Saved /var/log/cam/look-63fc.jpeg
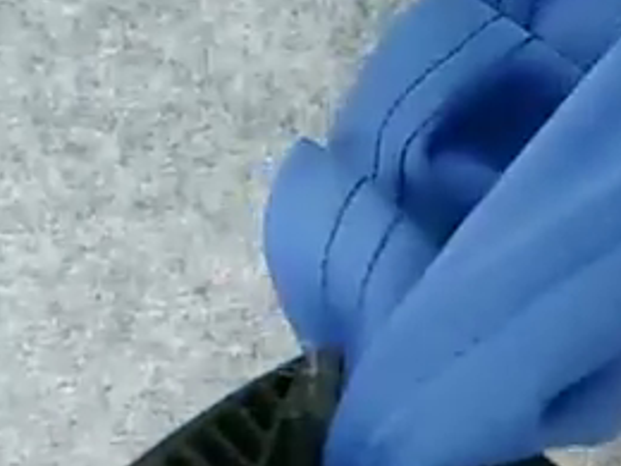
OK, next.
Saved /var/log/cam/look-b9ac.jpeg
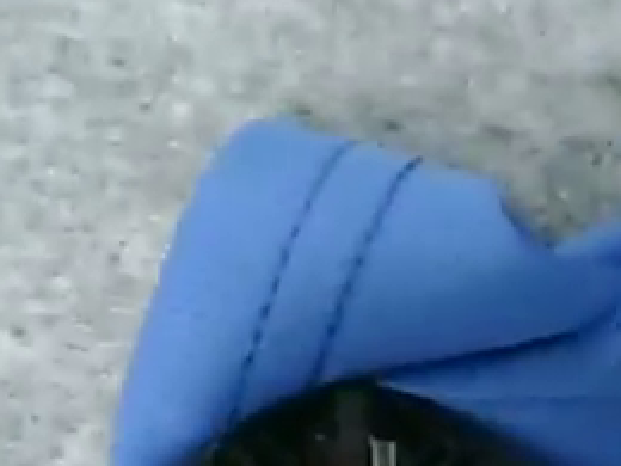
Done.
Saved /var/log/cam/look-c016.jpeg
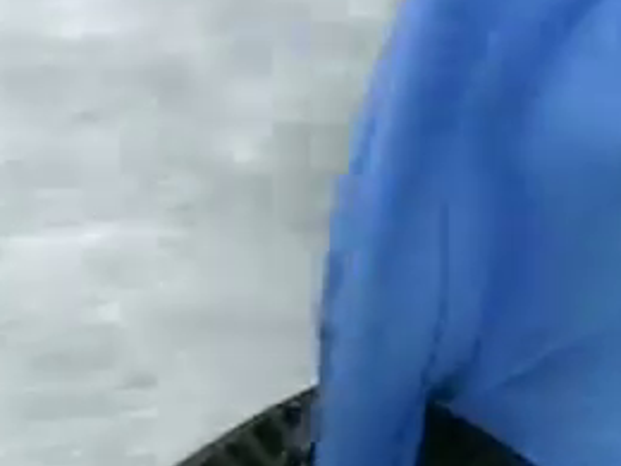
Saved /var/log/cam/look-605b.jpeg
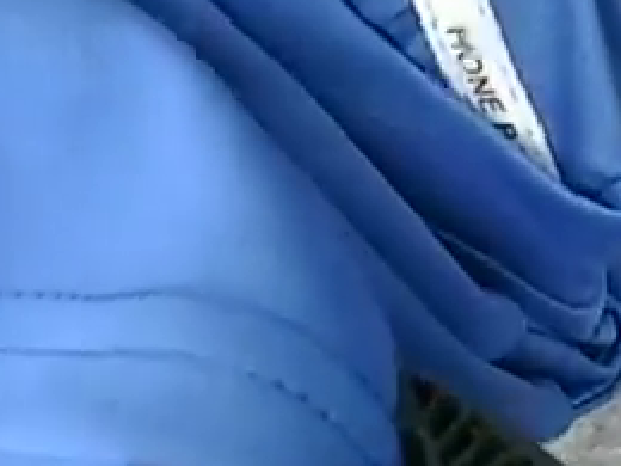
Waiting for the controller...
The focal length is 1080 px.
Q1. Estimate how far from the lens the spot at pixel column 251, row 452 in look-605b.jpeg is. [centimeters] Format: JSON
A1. {"estimate_cm": 10.6}

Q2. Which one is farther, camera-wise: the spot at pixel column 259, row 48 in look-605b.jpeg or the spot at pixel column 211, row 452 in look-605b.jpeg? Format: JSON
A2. {"estimate": "spot at pixel column 259, row 48 in look-605b.jpeg"}

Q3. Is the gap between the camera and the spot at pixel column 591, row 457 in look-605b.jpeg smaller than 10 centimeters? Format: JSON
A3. {"estimate": false}

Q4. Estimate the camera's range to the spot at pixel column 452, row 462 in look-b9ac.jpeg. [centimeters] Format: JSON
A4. {"estimate_cm": 11.0}

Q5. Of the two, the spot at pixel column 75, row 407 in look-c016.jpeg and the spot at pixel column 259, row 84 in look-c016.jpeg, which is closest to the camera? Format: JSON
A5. {"estimate": "spot at pixel column 259, row 84 in look-c016.jpeg"}

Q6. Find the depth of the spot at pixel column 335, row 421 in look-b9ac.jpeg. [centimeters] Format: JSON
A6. {"estimate_cm": 11.6}

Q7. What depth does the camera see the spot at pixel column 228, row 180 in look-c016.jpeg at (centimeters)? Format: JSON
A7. {"estimate_cm": 12.4}

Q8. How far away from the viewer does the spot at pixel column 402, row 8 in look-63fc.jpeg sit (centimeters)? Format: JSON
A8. {"estimate_cm": 20.0}

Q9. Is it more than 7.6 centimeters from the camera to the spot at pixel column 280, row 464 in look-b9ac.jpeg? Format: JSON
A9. {"estimate": true}

